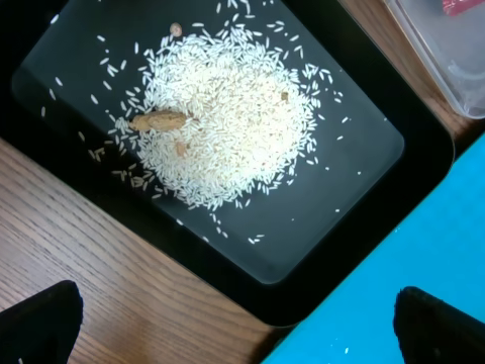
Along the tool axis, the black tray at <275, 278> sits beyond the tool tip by 14.2 centimeters.
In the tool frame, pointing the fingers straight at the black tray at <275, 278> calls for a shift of 3.1 centimeters to the right and 12.2 centimeters down.
